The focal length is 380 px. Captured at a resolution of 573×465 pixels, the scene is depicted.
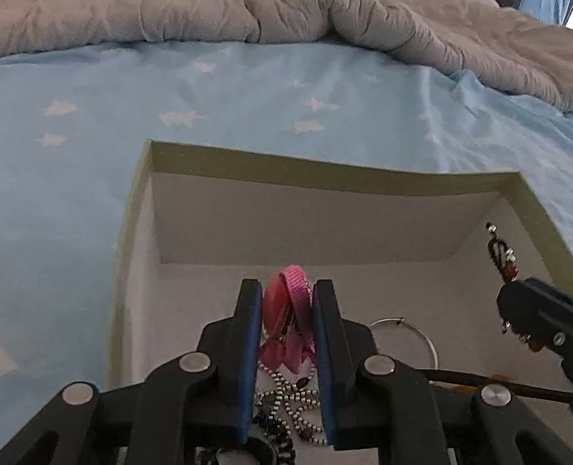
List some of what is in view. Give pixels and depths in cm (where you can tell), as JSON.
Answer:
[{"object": "bead chain", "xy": [290, 405]}, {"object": "open green box", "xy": [326, 181], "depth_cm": 20.0}, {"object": "silver bangle", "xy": [405, 333]}]

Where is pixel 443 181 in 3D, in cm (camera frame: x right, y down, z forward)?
(9.2, -2.8, 21.0)

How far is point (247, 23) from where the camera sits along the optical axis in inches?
18.63

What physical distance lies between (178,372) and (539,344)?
12.9 cm

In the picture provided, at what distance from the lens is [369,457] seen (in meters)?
0.20

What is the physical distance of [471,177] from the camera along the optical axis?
0.21 m

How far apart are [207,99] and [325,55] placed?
0.715ft

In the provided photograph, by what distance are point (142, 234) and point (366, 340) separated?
0.12m

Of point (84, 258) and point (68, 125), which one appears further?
point (68, 125)

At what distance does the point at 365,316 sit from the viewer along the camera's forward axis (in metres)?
0.26

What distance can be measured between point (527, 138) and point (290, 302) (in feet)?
1.90

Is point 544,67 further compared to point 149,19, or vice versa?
point 544,67

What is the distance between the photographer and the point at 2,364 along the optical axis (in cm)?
17.8

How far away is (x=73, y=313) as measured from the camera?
215mm

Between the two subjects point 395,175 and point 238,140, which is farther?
point 238,140

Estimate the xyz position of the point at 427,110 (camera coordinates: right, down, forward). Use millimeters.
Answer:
(179, -152, 444)

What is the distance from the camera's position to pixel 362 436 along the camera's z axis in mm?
68

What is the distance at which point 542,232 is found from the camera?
0.21 m
